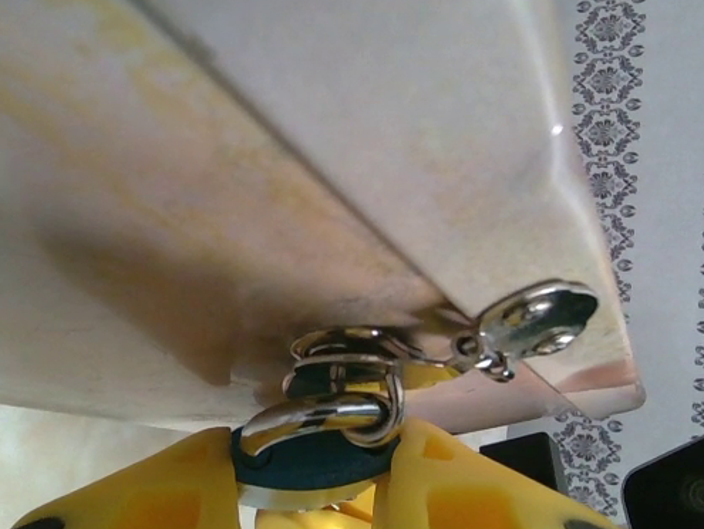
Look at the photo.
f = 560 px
Q1. Camera-wise, the point at [315, 421] or the point at [627, 204], which is closer?
A1. point at [315, 421]

Q2. I wonder if the point at [352, 303] is further away from the camera than the point at [236, 367]. (yes/no)
A2. no

Q3. i need the depth for the point at [295, 462]
Use centimeters. Just the number.
A3. 7.4

Q4. How far from the camera would you say the point at [326, 300] is in centimeters? Just the number.
A4. 6.6

Q5. Camera-to-point at [403, 206] range in centimeters? Just the number.
A5. 5.0

Q6. The point at [295, 462] to the point at [236, 367], how far in centimeters? Just the number.
A6. 2.1

Q7. What's the 3D distance the point at [352, 303] to the point at [627, 204] in centimeters? Just the number.
A7. 65.5

